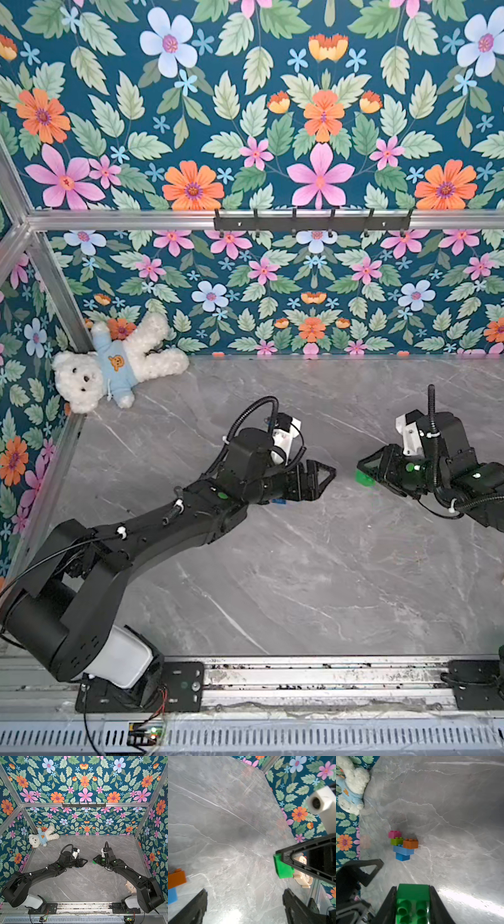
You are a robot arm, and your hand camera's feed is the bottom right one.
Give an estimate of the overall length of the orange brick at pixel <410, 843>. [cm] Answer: 4.3 centimeters
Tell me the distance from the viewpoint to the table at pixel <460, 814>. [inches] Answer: 7.5 inches
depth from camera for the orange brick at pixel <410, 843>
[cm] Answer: 24.9 centimeters
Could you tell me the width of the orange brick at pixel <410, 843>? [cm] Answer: 2.9 centimeters
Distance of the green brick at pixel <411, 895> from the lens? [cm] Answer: 8.3 centimeters
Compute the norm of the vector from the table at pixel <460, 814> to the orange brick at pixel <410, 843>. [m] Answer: 0.130 meters
